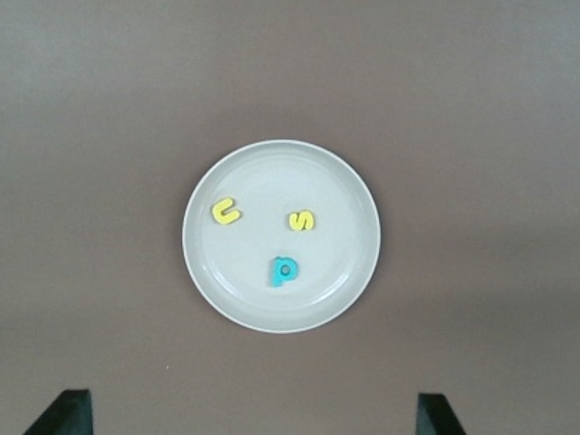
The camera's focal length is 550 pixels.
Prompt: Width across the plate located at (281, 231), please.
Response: 198 mm.

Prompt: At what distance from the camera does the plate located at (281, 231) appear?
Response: 569 mm.

